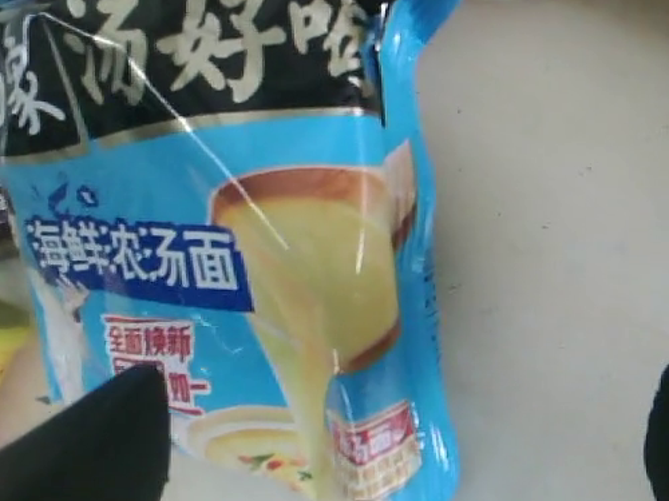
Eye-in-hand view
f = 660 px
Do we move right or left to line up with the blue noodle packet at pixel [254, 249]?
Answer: Left.
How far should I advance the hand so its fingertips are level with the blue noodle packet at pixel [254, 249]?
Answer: Roughly 36 mm.
